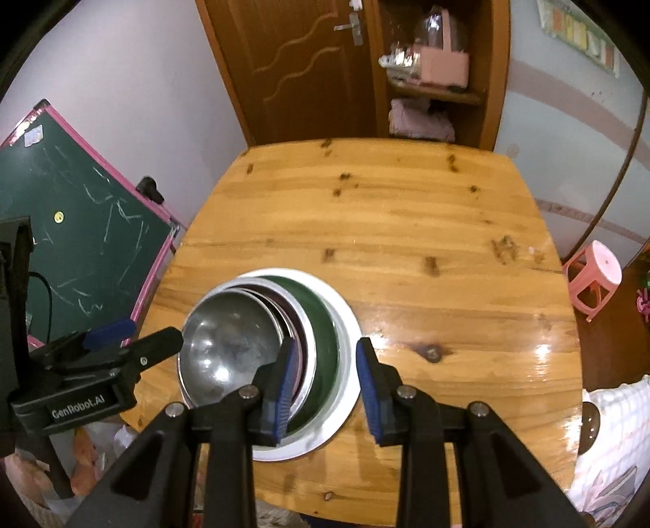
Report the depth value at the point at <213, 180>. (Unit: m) Approximately 1.207 meters.
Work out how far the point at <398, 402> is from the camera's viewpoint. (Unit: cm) 7.4 centimeters, roughly.
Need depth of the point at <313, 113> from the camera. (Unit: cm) Depth: 123.8 centimeters.
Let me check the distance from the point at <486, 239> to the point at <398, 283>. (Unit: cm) My estimate is 16.2 centimeters.
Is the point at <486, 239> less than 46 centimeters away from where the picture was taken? yes
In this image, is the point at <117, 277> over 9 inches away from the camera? yes
